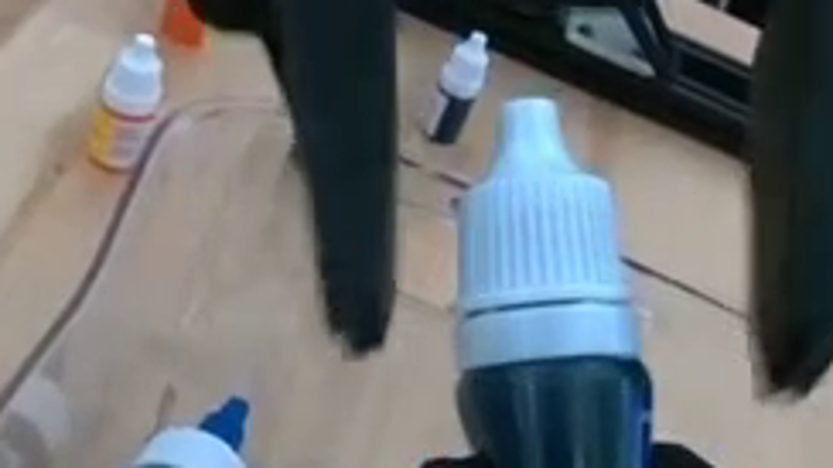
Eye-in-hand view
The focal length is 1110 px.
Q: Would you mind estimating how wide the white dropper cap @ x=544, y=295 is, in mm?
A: 14 mm
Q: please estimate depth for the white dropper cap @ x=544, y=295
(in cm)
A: 10.0 cm
